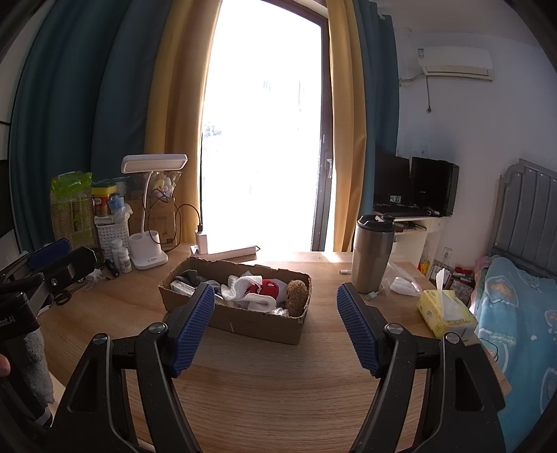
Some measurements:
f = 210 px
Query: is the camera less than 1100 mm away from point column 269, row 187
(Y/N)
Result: N.
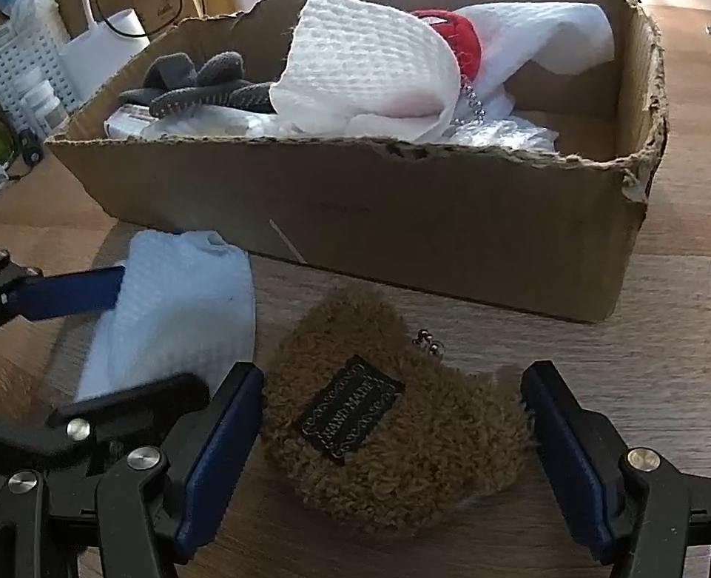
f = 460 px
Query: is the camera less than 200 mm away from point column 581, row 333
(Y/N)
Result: Y.
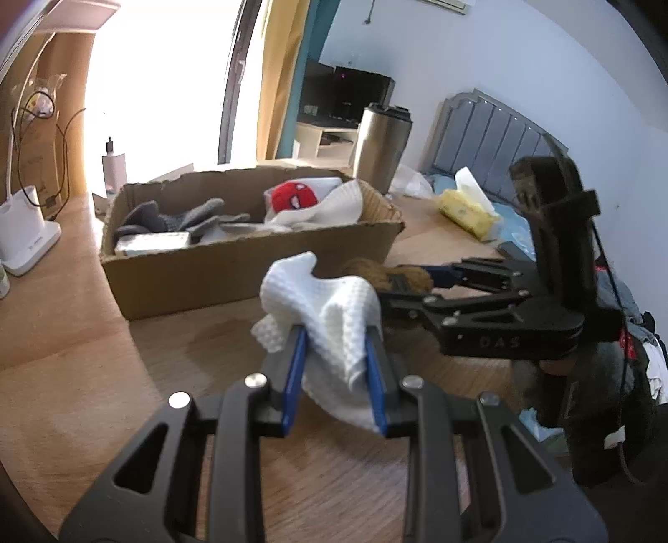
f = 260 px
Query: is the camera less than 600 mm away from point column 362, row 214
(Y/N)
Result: Y.
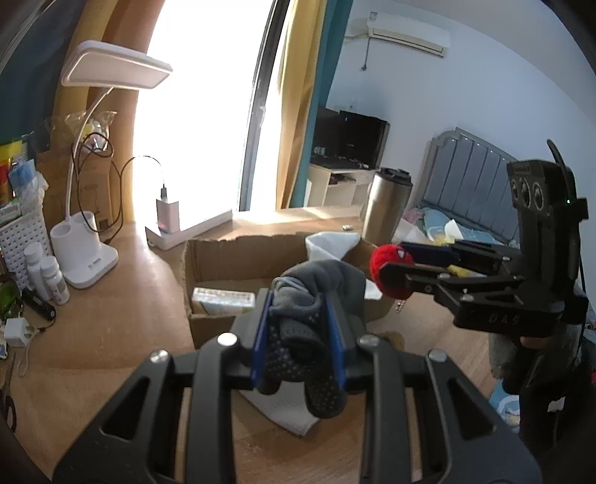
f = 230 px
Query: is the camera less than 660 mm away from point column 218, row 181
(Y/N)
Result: N.
